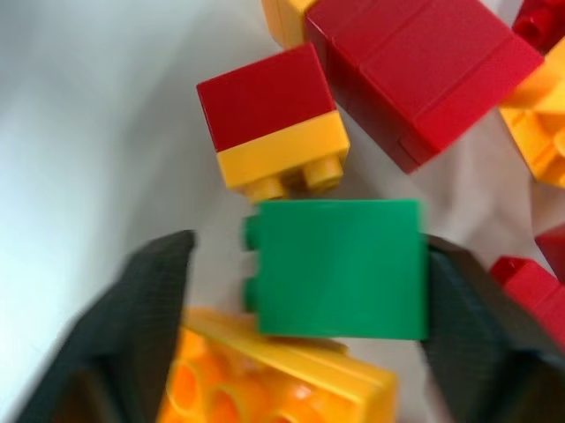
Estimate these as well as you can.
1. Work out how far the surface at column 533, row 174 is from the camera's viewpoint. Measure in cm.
10.7 cm
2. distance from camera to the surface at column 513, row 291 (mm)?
95 mm
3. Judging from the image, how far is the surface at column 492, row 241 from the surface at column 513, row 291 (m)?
0.022 m
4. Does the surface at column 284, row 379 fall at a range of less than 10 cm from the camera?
yes
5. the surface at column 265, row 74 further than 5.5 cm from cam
yes
